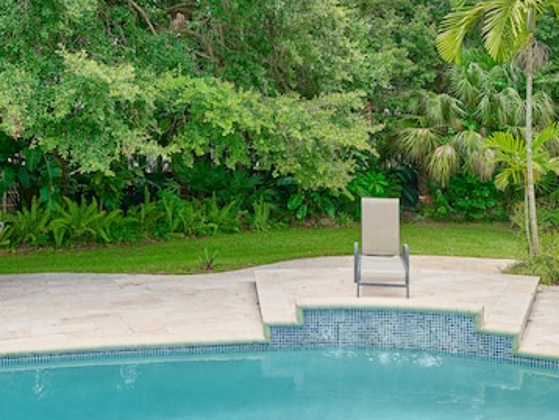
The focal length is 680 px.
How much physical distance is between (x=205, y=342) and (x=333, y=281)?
2.77 meters

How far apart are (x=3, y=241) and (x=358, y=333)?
8106 mm

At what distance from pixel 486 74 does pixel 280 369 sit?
10.2m

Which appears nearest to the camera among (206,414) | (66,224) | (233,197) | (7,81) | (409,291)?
(206,414)

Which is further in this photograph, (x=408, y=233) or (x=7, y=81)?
(x=408, y=233)

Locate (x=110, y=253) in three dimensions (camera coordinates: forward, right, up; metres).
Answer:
(12.68, -3.13, -0.80)

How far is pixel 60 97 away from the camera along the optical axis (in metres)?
7.50

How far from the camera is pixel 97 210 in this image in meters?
13.7

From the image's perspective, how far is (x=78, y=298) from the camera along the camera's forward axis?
897cm

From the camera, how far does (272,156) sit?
32.1ft

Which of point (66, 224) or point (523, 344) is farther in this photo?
point (66, 224)

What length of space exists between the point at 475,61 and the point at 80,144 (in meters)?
10.1

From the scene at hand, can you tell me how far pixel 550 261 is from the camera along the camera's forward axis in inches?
383

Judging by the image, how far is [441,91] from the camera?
1691 centimetres

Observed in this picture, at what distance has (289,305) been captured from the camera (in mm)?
8189

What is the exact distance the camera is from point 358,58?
36.0 feet

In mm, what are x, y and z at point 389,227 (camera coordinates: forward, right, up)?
(9457, 1519, -231)

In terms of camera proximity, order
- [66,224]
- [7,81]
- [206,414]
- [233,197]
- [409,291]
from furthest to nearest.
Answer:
[233,197] > [66,224] > [409,291] > [7,81] > [206,414]

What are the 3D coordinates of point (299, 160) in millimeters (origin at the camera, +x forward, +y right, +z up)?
(9700, 277, 716)

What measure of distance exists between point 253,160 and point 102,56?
23.9 feet

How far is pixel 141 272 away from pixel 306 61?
14.0 feet

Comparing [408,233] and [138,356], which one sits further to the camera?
[408,233]

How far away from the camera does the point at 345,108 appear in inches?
412
